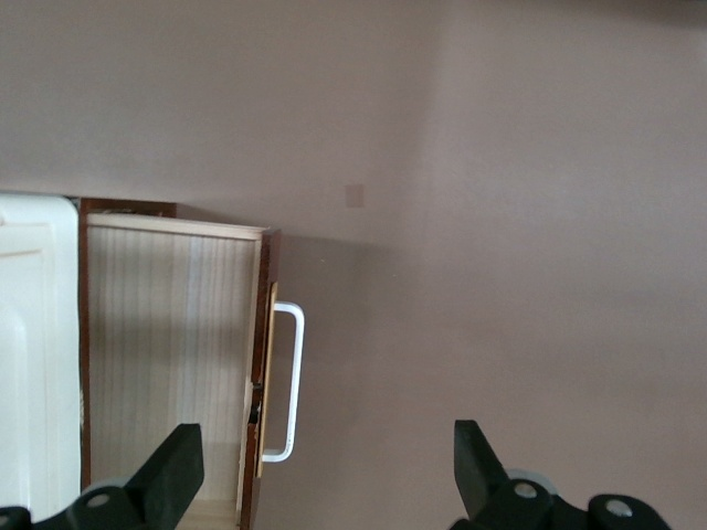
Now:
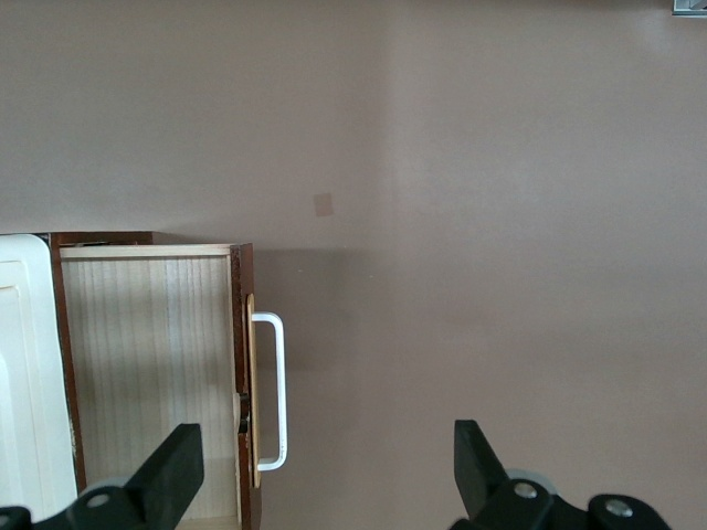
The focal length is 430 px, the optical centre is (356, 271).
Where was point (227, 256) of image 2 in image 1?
[255, 241]
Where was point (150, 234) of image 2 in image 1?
[174, 206]
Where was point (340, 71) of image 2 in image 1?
[389, 59]
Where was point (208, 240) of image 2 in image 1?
[233, 218]
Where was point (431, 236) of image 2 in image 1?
[460, 241]
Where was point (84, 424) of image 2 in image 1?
[93, 395]
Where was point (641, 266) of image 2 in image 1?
[670, 297]
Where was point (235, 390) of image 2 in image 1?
[250, 379]
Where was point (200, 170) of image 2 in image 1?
[232, 146]
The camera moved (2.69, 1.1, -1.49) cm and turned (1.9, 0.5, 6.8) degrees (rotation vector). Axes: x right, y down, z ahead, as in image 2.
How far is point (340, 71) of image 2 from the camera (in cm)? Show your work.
Match in image 1: (389, 59)
Lens distortion: small
Without the rotation = (389, 59) rotated by (-1.9, -0.5, -6.8) degrees = (361, 74)
Parallax in x = 361 − 340 = 21 px
Pixels from centre = 361 − 356 = 5 px
Depth = (focal length × move right − pixels from centre × move ahead) ÷ parallax = (430 × 2.69 − 5 × (-1.49)) ÷ 21 = (1156.7 − (-7.45)) ÷ 21 = 1164.15 ÷ 21 = 55.4 cm
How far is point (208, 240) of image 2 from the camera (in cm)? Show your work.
Match in image 1: (233, 218)
Lens distortion: small
Without the rotation = (233, 218) rotated by (-1.9, -0.5, -6.8) degrees = (225, 247)
Parallax in x = 225 − 208 = 17 px
Pixels from centre = 225 − 356 = -131 px
Depth = (focal length × move right − pixels from centre × move ahead) ÷ parallax = (430 × 2.69 − (-131) × (-1.49)) ÷ 17 = (1156.7 − 195.19) ÷ 17 = 961.51 ÷ 17 = 56.6 cm
